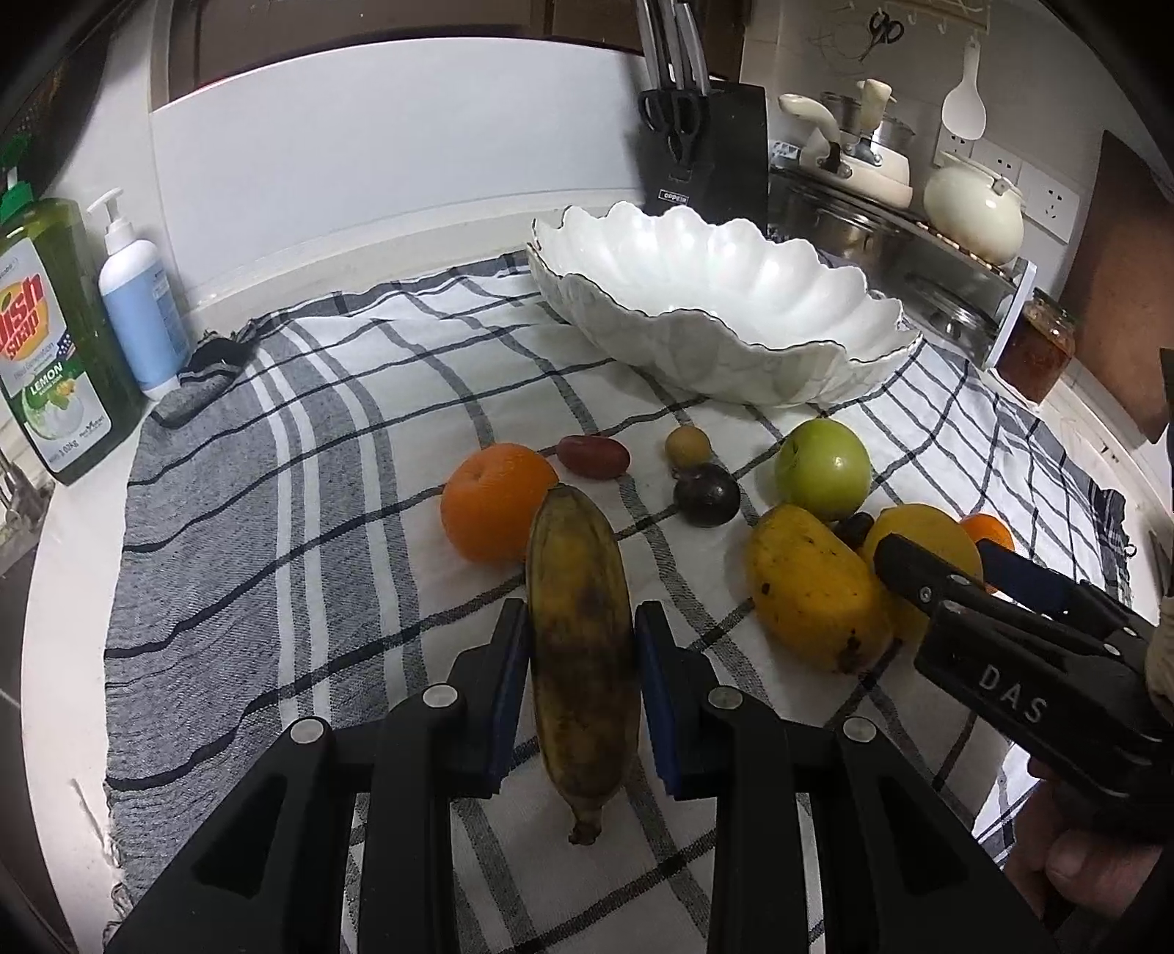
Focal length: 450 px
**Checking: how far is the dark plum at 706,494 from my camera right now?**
Roughly 18.7 cm

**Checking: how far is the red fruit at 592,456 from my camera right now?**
Roughly 20.5 cm

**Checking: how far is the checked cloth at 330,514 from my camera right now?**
Roughly 18.7 cm

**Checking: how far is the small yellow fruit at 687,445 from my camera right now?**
Roughly 20.9 cm

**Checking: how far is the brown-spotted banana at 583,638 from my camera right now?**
Roughly 10.3 cm

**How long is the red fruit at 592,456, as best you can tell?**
Roughly 3.3 cm

